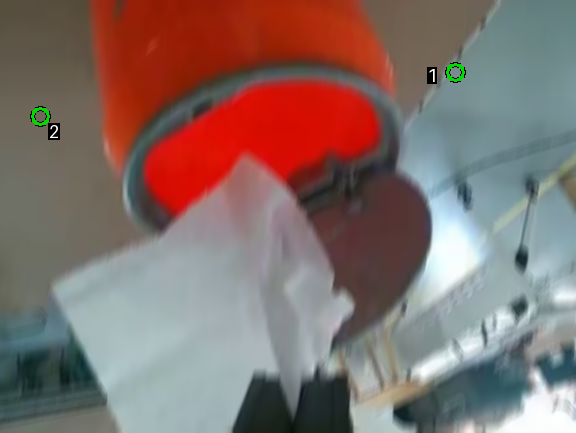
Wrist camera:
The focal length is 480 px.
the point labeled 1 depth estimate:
165 cm.
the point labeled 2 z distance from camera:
46 cm.
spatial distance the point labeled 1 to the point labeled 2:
149 cm.
